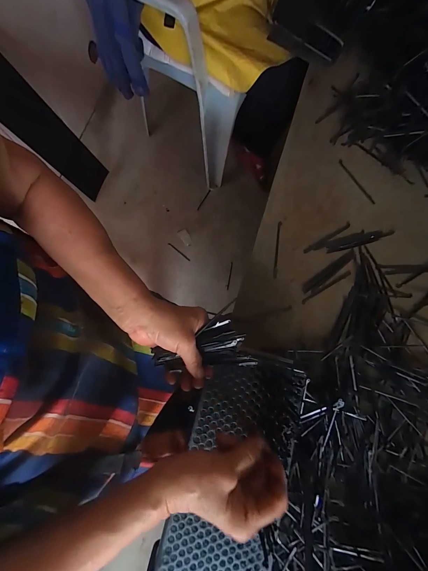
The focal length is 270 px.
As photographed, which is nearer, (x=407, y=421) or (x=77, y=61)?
(x=407, y=421)

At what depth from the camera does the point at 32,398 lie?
0.828ft

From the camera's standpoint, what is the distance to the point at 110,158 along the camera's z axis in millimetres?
1076

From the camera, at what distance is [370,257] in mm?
519

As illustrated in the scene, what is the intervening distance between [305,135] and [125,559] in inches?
50.37

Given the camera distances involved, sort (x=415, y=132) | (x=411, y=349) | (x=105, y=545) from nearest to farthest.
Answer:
(x=105, y=545) → (x=411, y=349) → (x=415, y=132)

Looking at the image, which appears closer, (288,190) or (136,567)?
(288,190)

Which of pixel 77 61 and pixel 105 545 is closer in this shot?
pixel 105 545

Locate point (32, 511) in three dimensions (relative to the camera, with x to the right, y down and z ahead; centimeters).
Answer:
(-19.1, 23.8, 28.3)

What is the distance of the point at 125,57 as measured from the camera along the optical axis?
25.23 inches

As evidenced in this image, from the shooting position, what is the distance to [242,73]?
621mm

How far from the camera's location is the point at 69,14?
733mm

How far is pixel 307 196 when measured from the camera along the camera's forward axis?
0.519 metres

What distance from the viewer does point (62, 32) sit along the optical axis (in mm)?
759

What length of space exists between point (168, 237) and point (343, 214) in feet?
2.189

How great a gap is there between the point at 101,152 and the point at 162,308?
101.5 cm

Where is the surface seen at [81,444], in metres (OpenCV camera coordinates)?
(-0.153, 0.184, 0.310)

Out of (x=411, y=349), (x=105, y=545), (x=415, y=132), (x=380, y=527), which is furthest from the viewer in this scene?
(x=415, y=132)

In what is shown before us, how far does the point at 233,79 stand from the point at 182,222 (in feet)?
1.644

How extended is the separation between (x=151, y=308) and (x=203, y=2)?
28.02 inches

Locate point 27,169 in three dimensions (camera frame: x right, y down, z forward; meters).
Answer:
(-0.200, -0.124, 0.288)

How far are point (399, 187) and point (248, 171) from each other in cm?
59.6

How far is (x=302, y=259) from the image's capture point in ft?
1.678
